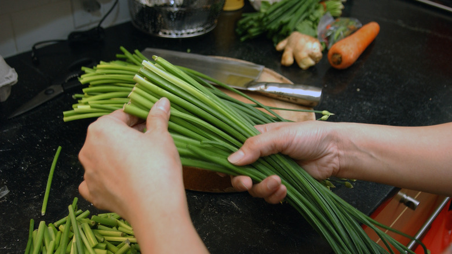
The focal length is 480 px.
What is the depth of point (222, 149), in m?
0.567
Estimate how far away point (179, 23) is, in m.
0.853
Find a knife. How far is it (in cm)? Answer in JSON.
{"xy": [240, 75], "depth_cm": 75.4}
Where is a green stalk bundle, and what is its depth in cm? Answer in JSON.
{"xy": [226, 132], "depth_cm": 58.2}
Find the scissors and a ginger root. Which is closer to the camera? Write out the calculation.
Scissors: pixel (57, 87), depth ≈ 74.1 cm
Ginger root: pixel (300, 50), depth ≈ 85.6 cm
Depths: 74.1 < 85.6
Closer: scissors
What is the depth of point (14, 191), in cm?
60.9
